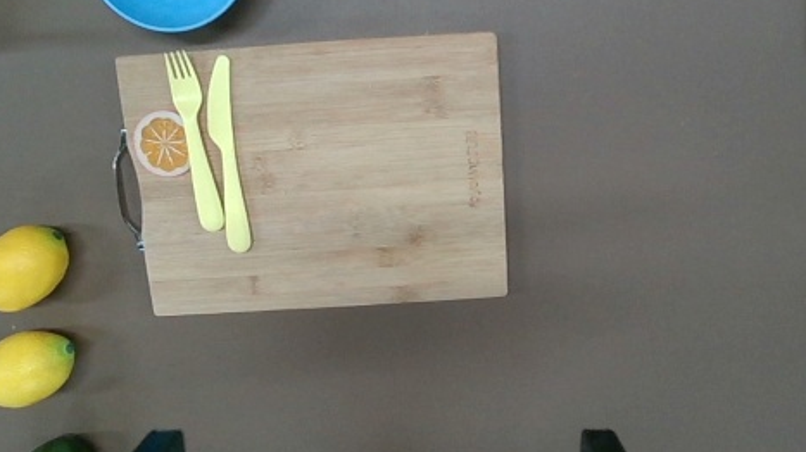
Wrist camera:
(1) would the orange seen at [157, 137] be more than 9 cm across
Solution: No
